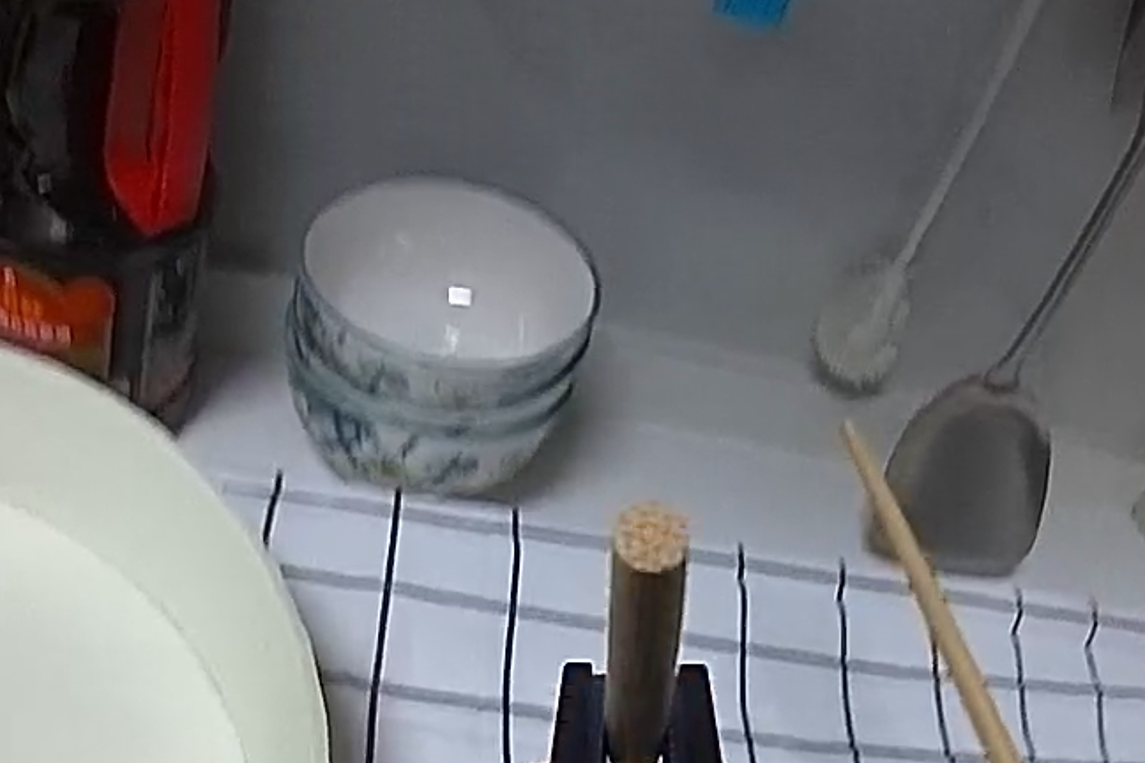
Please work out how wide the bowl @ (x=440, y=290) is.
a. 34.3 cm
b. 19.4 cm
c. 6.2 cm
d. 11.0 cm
d
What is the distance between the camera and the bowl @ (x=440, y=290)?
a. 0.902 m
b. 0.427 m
b
